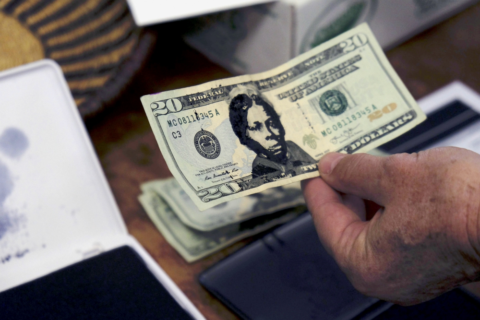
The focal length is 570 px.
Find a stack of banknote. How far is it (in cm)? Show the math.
Location: (216, 218)
Opposite edges: (151, 219), (306, 209)
Span in the image = √((306 - 151)² + (219 - 209)²) = 155 px
Actual span ≈ 10.4 cm
Distance from the camera = focal length × actual span / span in the image = 570 × 10.4 / 155 = 38.2 cm
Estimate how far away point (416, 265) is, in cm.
27.2
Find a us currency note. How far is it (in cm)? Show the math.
Location: (281, 119)
Opposite edges: (163, 156), (402, 83)
Span in the image = √((402 - 163)² + (156 - 83)²) = 250 px
Actual span ≈ 15.1 cm
Distance from the camera = focal length × actual span / span in the image = 570 × 15.1 / 250 = 34.4 cm
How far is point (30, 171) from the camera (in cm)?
34.0
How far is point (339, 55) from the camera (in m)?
0.37
